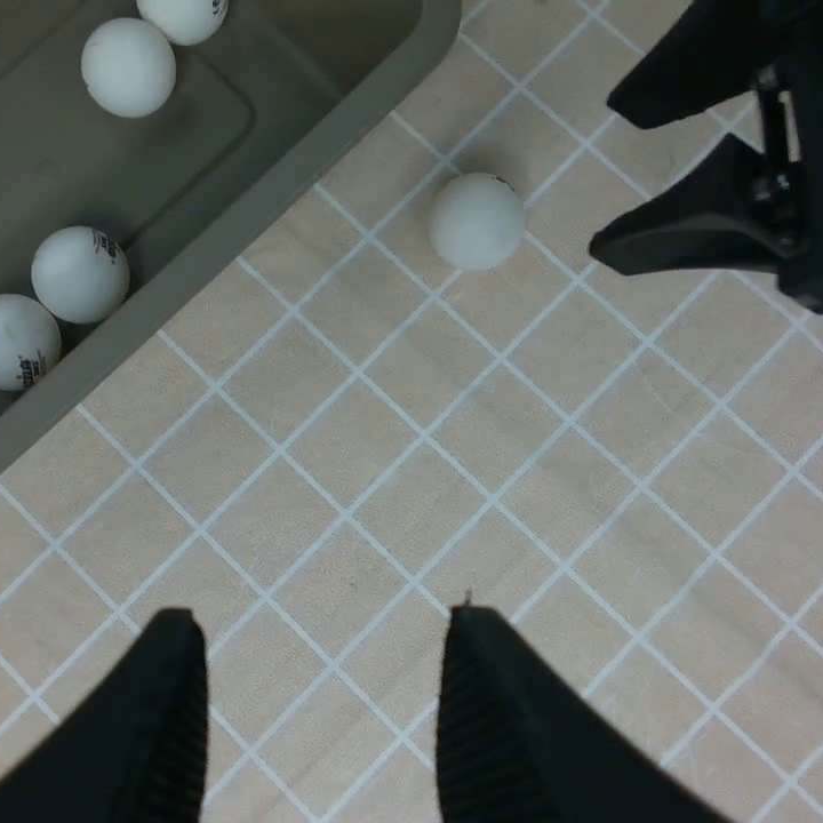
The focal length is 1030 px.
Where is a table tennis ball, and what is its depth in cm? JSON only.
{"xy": [129, 70], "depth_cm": 43.5}
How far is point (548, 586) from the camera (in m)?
0.428
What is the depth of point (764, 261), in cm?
31.0
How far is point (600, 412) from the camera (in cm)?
44.0
